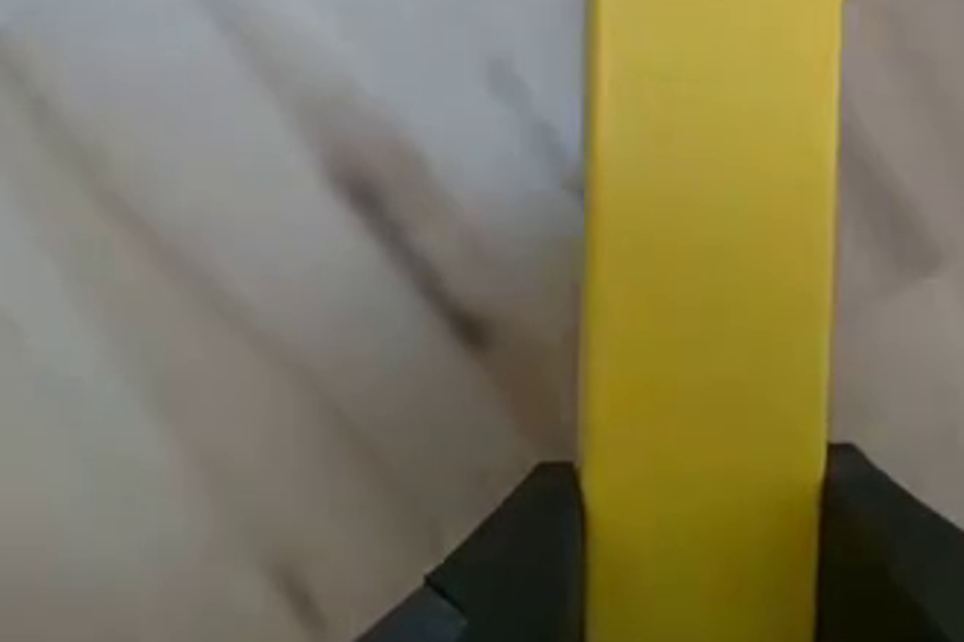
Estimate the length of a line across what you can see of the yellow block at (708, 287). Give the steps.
Physical size ≈ 2.3 cm
Edge pixels: (587, 283), (829, 291)
Apparent size = √((829 − 587)² + (291 − 283)²) = 242 px
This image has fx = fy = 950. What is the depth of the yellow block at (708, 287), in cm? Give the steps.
Depth = focal length × physical size ÷ apparent size = 950 × 2.3 ÷ 242 = 9.0 cm
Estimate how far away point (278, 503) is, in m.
0.111
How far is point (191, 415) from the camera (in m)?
0.110
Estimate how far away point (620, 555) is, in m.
0.091
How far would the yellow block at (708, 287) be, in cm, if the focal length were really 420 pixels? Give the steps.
Depth = focal length × physical size ÷ apparent size = 420 × 2.3 ÷ 242 = 4.0 cm
